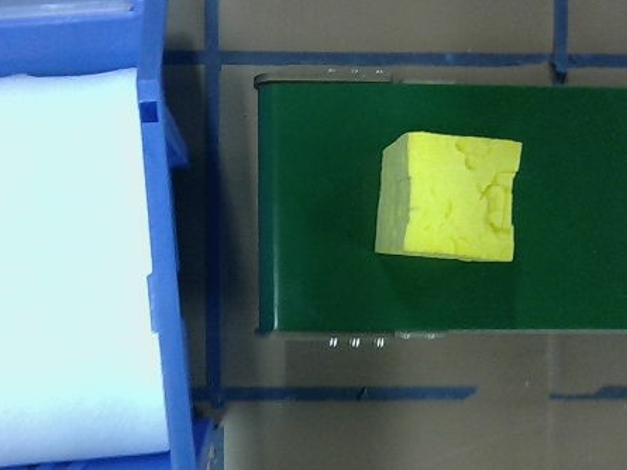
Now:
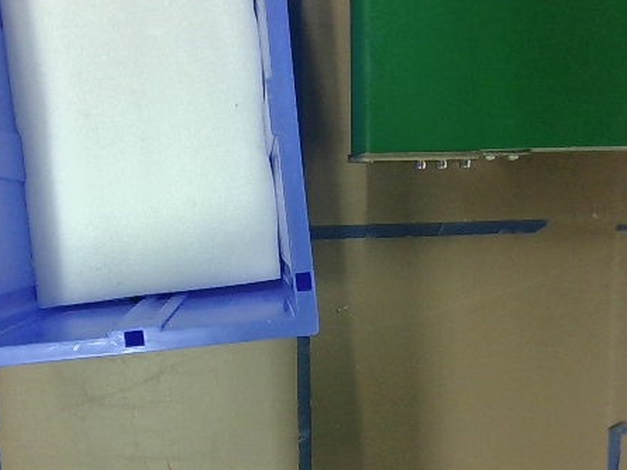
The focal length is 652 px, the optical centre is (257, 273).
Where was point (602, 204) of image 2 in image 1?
[534, 371]
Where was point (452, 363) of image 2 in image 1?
out of view
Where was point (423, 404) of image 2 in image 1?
out of view
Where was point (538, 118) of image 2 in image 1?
[455, 299]
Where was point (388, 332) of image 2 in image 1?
out of view
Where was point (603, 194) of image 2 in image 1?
[535, 361]
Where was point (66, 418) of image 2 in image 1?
out of view
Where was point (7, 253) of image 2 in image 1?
out of view
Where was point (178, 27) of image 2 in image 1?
[84, 185]
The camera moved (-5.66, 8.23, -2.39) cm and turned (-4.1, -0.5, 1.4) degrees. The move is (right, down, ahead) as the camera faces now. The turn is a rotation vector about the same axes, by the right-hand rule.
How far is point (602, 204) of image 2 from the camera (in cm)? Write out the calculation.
Same point in image 1: (534, 371)
Lens distortion: small
With the camera's turn undone = (534, 371) rotated by (4.1, 0.5, -1.4) degrees = (540, 317)
Shift in y = 317 - 204 = 113 px
Pixels from centre = 317 - 273 = 44 px
Depth = (focal length * move down - pixels from centre * move ahead) / shift = (652 * 8.23 - 44 * (-2.39)) / 113 = (5365.96 - (-105.16)) / 113 = 5471.12 / 113 = 48.4 cm
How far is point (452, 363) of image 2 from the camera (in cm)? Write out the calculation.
Same point in image 1: out of view, so can't triangulate
Depth by eye ~ 49.7 cm
